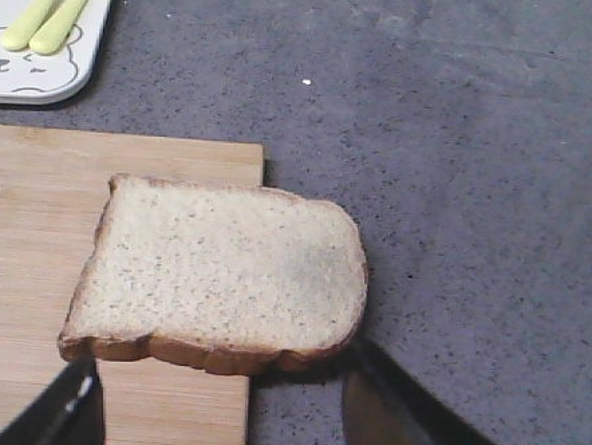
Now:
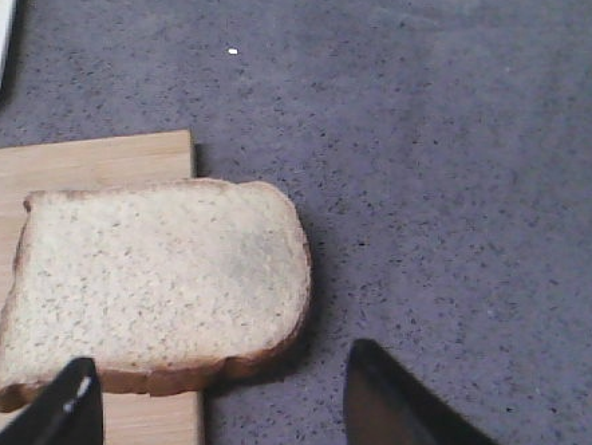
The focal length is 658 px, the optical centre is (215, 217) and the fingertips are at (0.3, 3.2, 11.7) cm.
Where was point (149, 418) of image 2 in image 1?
[203, 391]
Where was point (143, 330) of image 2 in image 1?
[209, 312]
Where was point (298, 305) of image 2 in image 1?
[352, 316]
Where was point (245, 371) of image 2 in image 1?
[295, 367]
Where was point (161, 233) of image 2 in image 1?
[232, 231]
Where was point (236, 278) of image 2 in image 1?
[298, 282]
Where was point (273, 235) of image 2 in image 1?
[335, 250]
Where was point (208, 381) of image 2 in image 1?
[260, 369]
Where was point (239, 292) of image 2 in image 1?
[299, 295]
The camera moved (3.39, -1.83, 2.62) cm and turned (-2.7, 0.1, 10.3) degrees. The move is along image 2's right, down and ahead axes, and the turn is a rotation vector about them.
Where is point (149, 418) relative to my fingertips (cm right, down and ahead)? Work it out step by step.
Match in image 1: (203, 391)
Lens distortion: small
Corrected for the turn = (203, 391) rotated by (2.7, -0.1, -10.3) degrees = (230, 358)
Disparity in x = 230 - 149 = 81 px
Pixels from centre = 230 - 215 = 15 px
Depth = (focal length * move right - pixels from centre * move ahead) / disparity = (658 * 3.39 - 15 * 2.62) / 81 = (2230.62 - 39.3) / 81 = 2191.32 / 81 = 27.1 cm
Right of the camera = (x - centre x) * depth / focal length = (149 - 215) * 27.1 / 658 = -2.7 cm
Down from the camera = (y - centre y) * depth / focal length = (418 - 217) * 27.1 / 658 = 8.3 cm
From the fingertips = (right, down, depth) - fingertips = (-2.7, 8.3, 27.1) - (0.3, 3.2, 11.7) = (-3.0, 5.1, 15.4) cm
Is that point where the fingertips would close? no
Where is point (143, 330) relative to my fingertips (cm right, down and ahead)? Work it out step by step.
Match in image 1: (209, 312)
Lens distortion: small
Corrected for the turn = (209, 312) rotated by (2.7, -0.1, -10.3) degrees = (222, 280)
Disparity in x = 222 - 143 = 79 px
Pixels from centre = 222 - 215 = 7 px
Depth = (focal length * move right - pixels from centre * move ahead) / disparity = (658 * 3.39 - 7 * 2.62) / 79 = (2230.62 - 18.34) / 79 = 2212.28 / 79 = 28.0 cm
Right of the camera = (x - centre x) * depth / focal length = (143 - 215) * 28.0 / 658 = -3.1 cm
Down from the camera = (y - centre y) * depth / focal length = (330 - 217) * 28.0 / 658 = 4.8 cm
From the fingertips = (right, down, depth) - fingertips = (-3.1, 4.8, 28.0) - (0.3, 3.2, 11.7) = (-3.4, 1.6, 16.3) cm
Is that point where the fingertips would close? no
